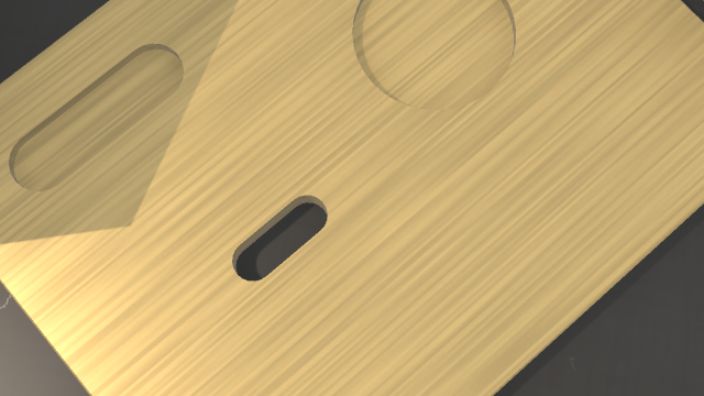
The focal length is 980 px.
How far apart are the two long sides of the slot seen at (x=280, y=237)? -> 1.1 cm
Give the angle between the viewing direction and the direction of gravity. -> 14°
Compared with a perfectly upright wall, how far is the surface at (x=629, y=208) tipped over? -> 90°
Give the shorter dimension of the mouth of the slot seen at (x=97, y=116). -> 1.7 cm
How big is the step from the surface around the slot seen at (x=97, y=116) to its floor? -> 0.4 cm
